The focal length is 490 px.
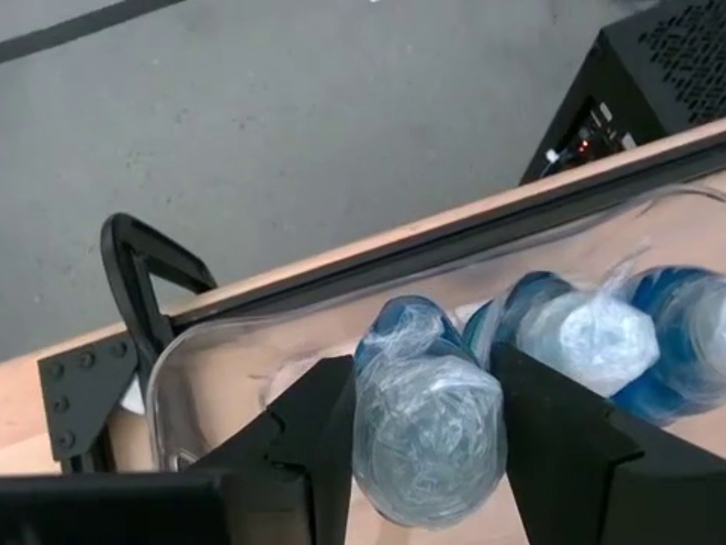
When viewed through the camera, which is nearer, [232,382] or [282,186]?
[232,382]

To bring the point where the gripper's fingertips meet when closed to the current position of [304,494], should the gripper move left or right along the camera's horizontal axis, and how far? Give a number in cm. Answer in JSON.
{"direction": "left", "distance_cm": 1.9}

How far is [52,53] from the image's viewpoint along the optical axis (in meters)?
1.384

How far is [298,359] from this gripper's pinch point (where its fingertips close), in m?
0.196

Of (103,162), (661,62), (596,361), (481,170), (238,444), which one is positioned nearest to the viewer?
(238,444)

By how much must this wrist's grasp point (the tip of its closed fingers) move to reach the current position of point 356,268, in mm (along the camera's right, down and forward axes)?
(-16, -22, 183)

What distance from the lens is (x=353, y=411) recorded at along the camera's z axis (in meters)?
0.092

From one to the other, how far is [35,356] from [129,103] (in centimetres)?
120.6

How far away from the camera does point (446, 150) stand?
119.6 cm

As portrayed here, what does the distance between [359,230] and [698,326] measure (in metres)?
1.051

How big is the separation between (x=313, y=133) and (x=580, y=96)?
0.692 m

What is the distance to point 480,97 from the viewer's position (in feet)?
3.993

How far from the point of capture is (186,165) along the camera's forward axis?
49.80 inches

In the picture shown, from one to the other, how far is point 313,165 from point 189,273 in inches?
35.85

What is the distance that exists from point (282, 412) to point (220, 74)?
4.598ft

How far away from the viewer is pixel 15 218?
4.226 ft

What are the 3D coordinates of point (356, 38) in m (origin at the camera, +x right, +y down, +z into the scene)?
(-0.018, -0.615, 1.291)

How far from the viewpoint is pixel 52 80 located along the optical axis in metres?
1.364

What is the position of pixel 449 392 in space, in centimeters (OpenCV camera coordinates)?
(1.6, 2.2, 8.8)

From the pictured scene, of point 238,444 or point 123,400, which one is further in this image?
point 123,400

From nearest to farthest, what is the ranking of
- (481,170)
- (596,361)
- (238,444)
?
1. (238,444)
2. (596,361)
3. (481,170)

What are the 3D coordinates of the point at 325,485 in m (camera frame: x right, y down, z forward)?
(-0.005, 0.031, 0.072)

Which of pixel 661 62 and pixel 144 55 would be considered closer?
pixel 661 62

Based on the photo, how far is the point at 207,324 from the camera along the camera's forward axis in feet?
0.950

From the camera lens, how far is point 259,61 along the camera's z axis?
4.287ft

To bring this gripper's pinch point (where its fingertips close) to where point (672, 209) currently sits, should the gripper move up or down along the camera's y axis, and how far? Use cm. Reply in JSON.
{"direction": "up", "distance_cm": 5.8}

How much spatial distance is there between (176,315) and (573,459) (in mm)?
262
